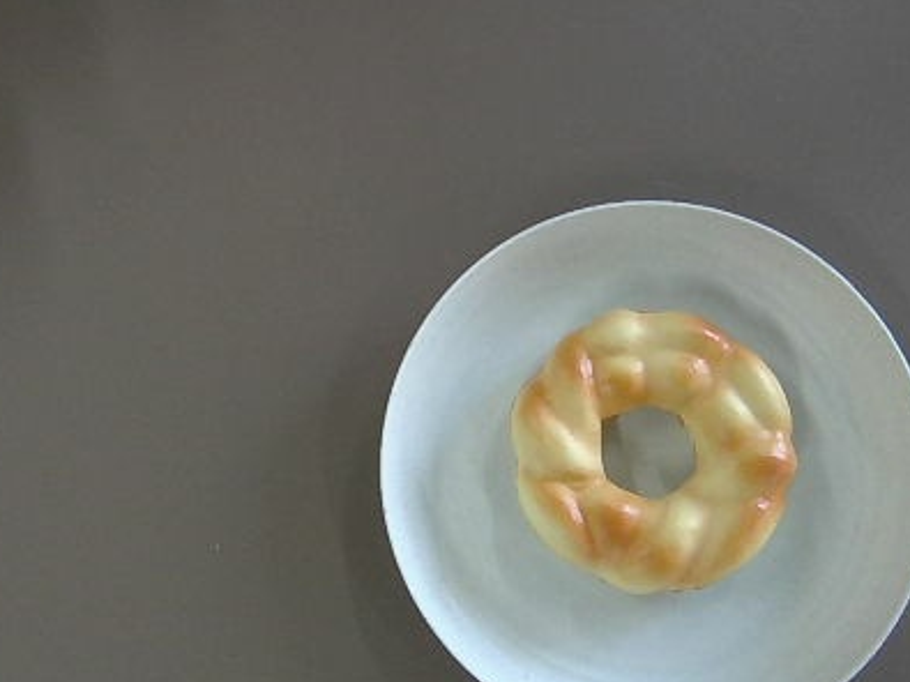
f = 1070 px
Prompt: I need the width of the donut. No need to be exact.
Response: I'd say 10 cm.

Prompt: Camera distance of the donut? No need to be exact.
Response: Close to 40 cm.

